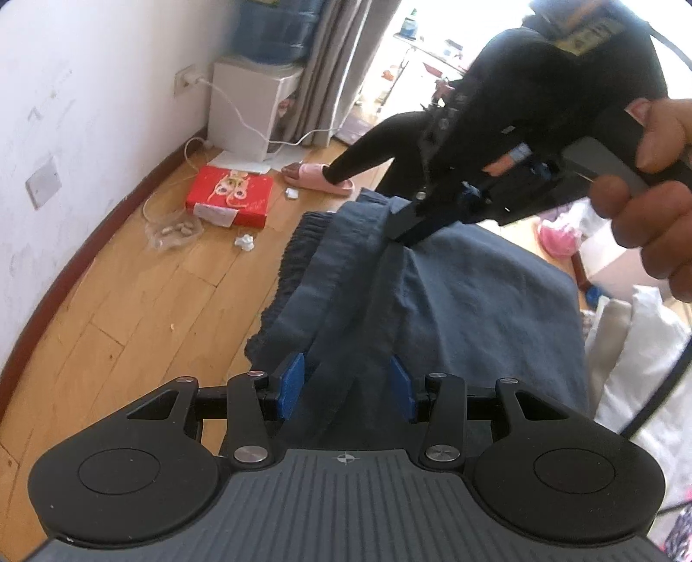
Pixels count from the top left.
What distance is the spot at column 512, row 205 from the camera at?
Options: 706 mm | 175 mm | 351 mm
175 mm
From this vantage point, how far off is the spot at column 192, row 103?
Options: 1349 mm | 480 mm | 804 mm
804 mm
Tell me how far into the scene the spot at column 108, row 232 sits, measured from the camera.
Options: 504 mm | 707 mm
707 mm
